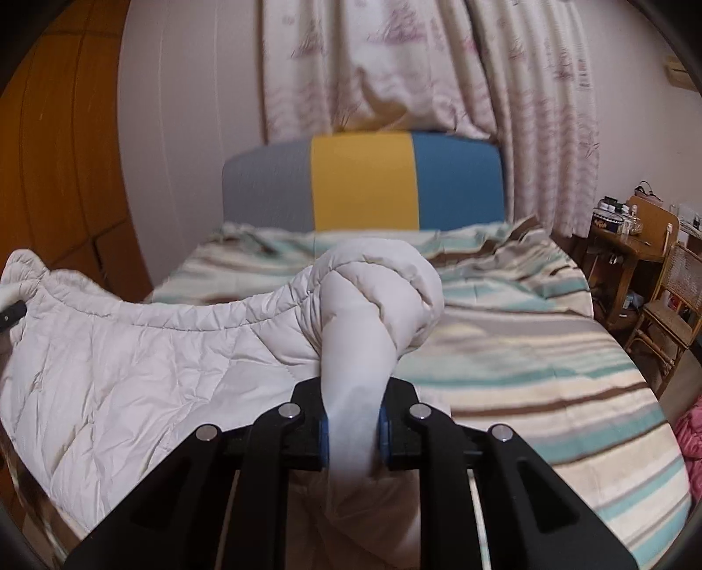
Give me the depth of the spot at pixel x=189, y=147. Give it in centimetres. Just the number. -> 110.8
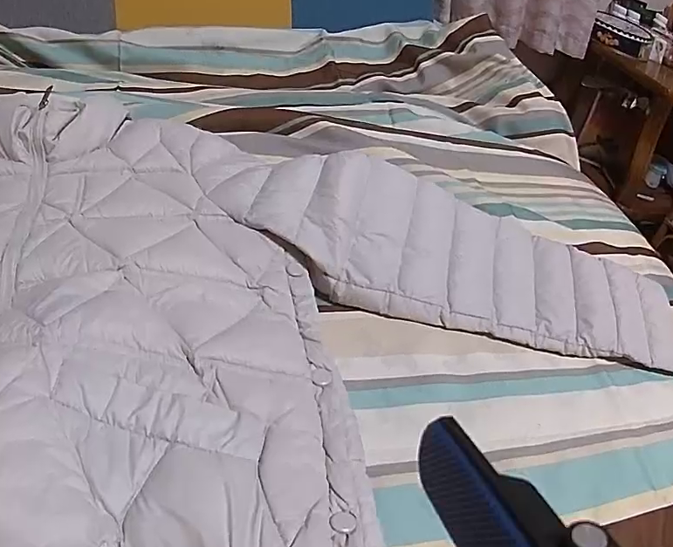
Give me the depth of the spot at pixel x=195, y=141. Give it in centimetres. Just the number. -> 54.1
